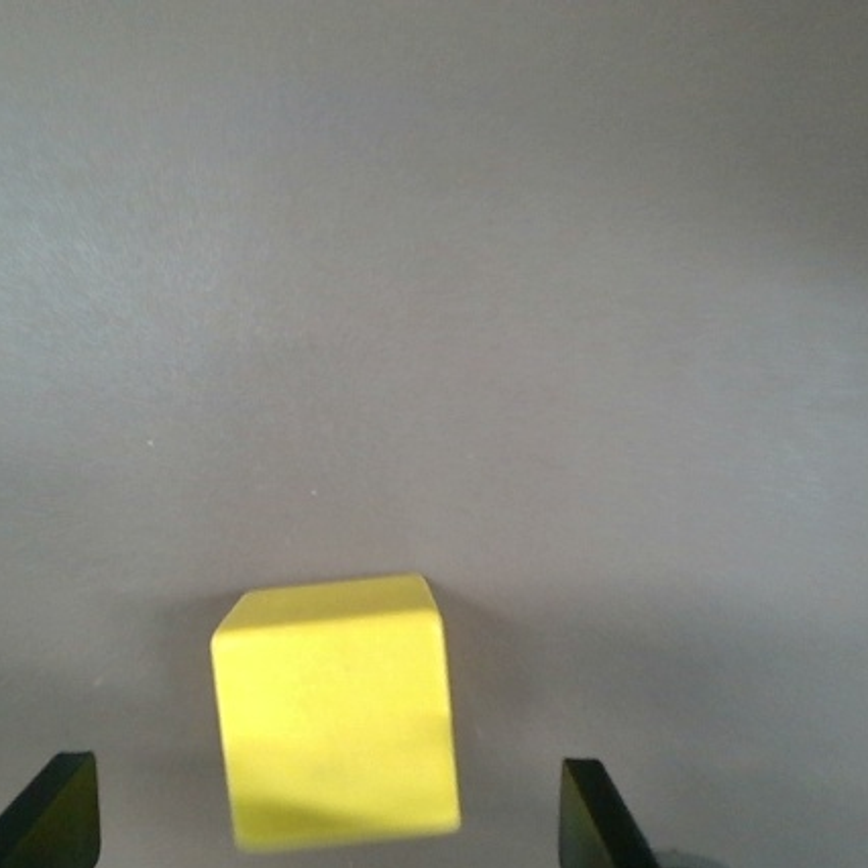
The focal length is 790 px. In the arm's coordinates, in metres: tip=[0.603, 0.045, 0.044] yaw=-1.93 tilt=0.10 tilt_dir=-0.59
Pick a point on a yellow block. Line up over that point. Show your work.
Yellow block: pixel (331, 671)
Going straight down, the gripper lands at: (337, 767)
Error right in the image: about -0.001 m
Error up in the image: about 0.021 m
Image right, in the arm's axes = (cos(yaw), sin(yaw)) = (cos(-1.93), sin(-1.93)) = (-0.352, -0.936)
Image up, in the arm's axes = (-sin(yaw), cos(yaw)) = (0.936, -0.352)
Move = error right * image right + error up * image up = -0.001 * (-0.352, -0.936) + 0.021 * (0.936, -0.352) = (0.020, -0.006) m
New position = tip + move = (0.603, 0.045) + (0.020, -0.006) = (0.623, 0.039) m
Length of the move = sqrt(0.020^2 + (-0.006)^2) = 0.021 m
Lined up already (within 0.02 m)? 0.021 >= 0.02, so no
